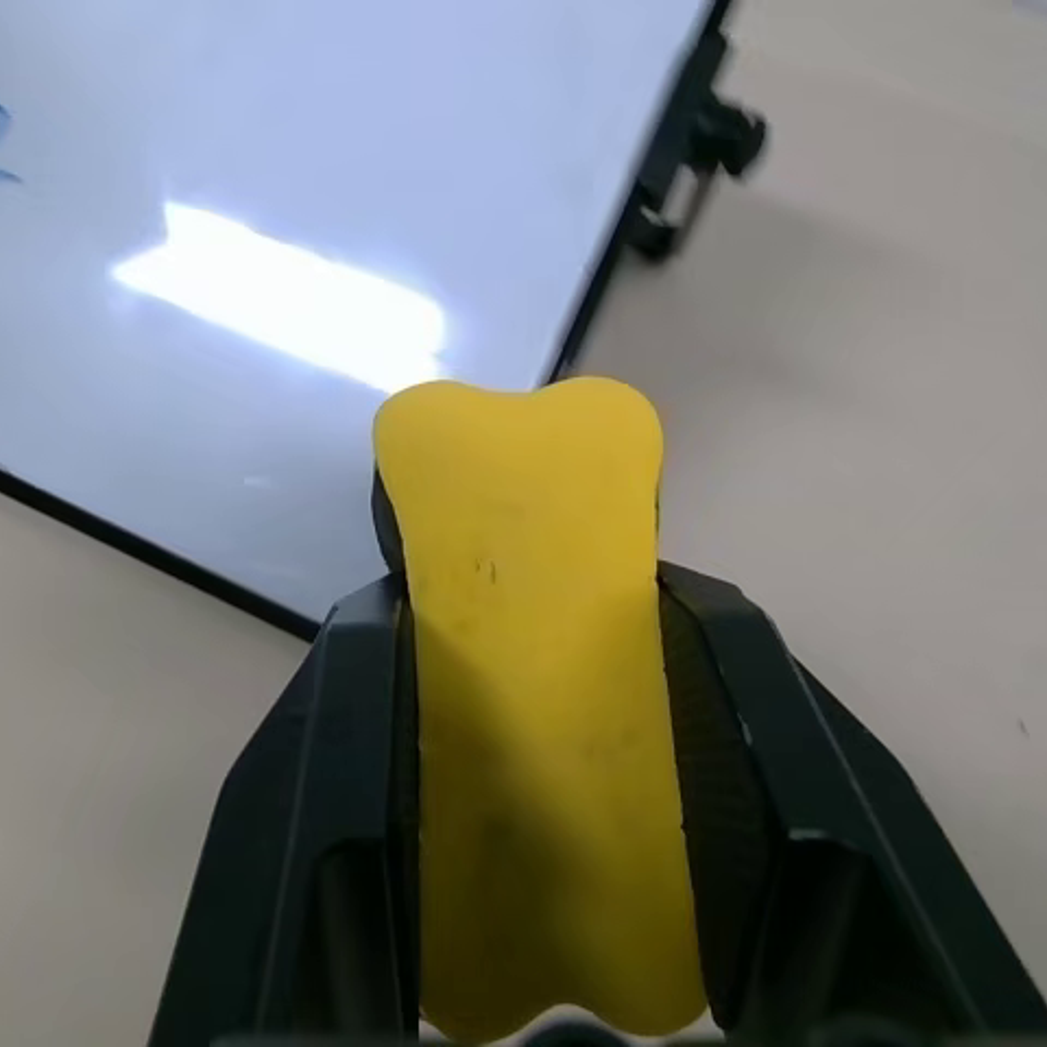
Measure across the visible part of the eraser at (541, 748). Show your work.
True span ~ 6.2 cm
Edges: (514, 394), (561, 1001)
Span in the image = sqrt((561 - 514)**2 + (1001 - 394)**2) = 609 px
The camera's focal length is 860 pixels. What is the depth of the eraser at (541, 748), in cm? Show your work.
Depth = focal length * true span / span in the image = 860 * 6.2 / 609 = 8.8 cm
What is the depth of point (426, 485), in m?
0.094
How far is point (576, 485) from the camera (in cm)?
9.5
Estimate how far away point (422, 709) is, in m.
0.082
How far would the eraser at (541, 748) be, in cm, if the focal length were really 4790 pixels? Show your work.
Depth = focal length * true span / span in the image = 4790 * 6.2 / 609 = 48.8 cm
